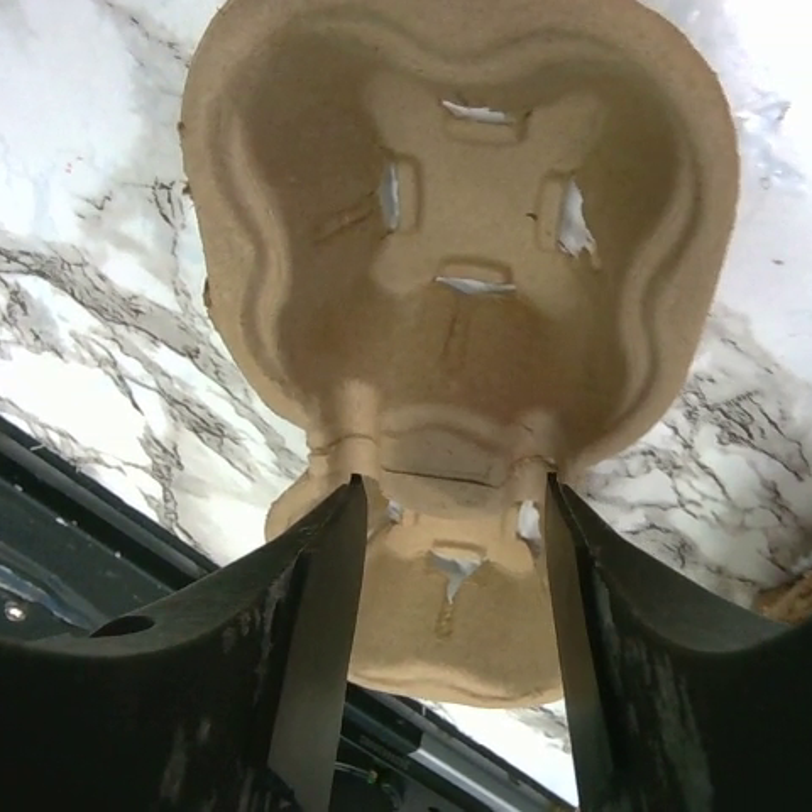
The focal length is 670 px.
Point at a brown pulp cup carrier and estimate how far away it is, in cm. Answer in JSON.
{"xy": [462, 220], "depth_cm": 16.6}
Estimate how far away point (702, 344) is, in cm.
18.4
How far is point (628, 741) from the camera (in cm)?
6.9
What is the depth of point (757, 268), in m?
0.169
